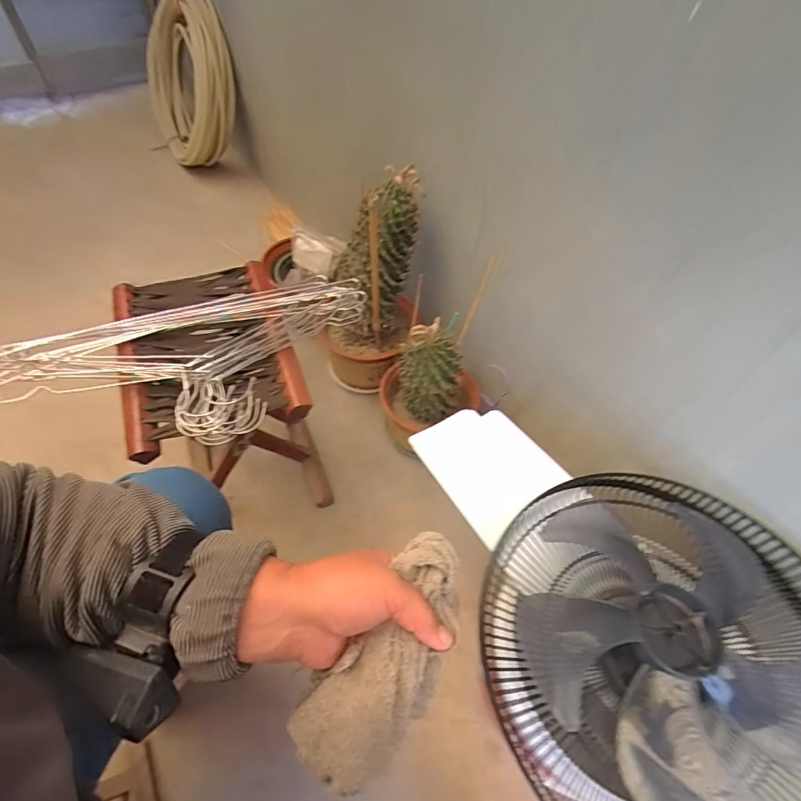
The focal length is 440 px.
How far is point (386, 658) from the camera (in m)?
0.286
